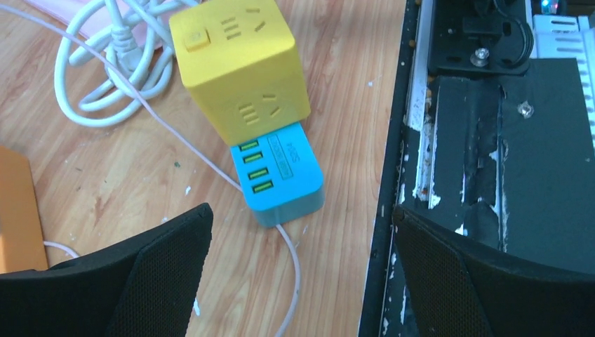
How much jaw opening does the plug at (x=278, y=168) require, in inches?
1.9
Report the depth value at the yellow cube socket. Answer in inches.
6.0
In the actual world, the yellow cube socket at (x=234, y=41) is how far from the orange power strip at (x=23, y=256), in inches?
7.8
